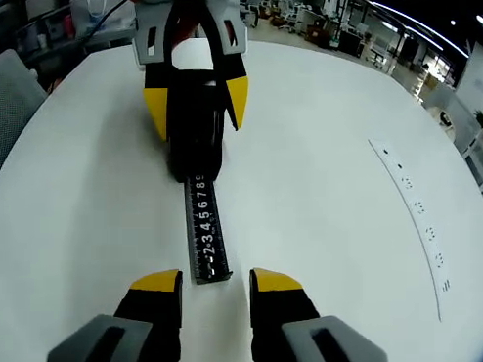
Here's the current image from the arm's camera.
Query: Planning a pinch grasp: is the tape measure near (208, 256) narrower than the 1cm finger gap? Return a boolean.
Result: false
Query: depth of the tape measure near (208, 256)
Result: Somewhere near 5.4in.
